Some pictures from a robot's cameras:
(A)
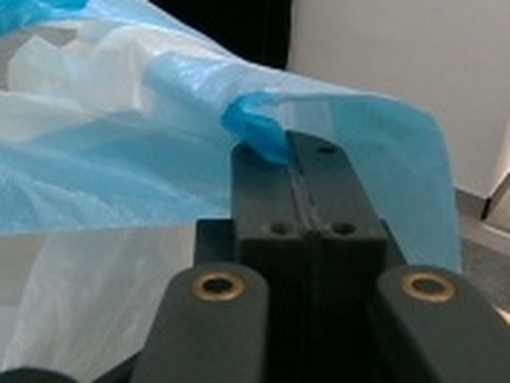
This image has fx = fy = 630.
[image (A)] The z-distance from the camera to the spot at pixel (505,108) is 1769 millimetres.
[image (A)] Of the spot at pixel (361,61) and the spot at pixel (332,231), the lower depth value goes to the spot at pixel (332,231).
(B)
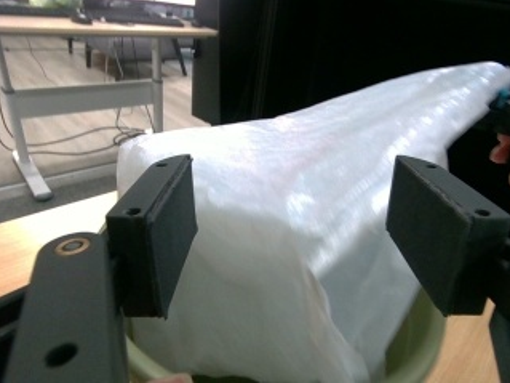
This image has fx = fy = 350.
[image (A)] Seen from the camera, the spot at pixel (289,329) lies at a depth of 84 millimetres.
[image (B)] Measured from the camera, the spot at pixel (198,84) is 2185 millimetres away.
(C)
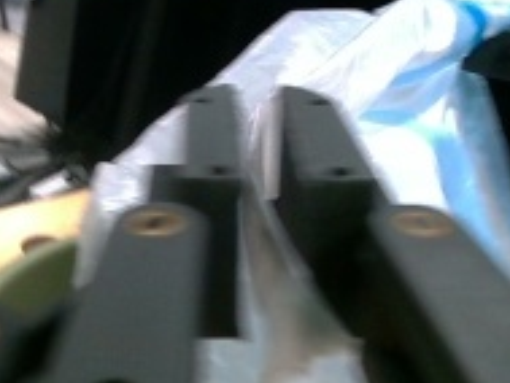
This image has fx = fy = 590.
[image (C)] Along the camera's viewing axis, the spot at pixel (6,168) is 1965 millimetres out.
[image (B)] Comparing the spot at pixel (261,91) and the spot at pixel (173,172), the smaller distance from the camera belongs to the spot at pixel (173,172).
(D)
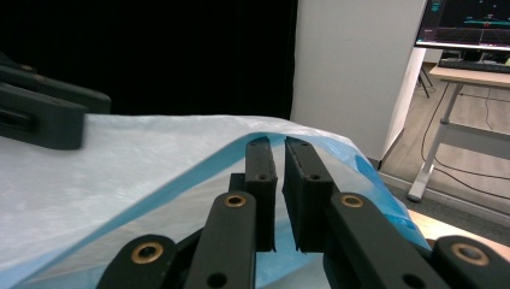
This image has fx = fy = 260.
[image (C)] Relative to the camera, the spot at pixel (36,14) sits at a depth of 2014 millimetres.
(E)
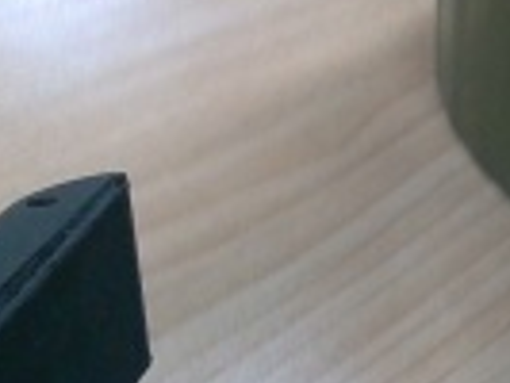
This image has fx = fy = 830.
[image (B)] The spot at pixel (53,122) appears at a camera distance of 2324 millimetres.
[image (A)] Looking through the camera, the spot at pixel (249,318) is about 66 millimetres away.
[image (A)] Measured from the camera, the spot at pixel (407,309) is 70 millimetres away.
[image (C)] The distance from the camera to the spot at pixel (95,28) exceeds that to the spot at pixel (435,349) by 1713 millimetres.
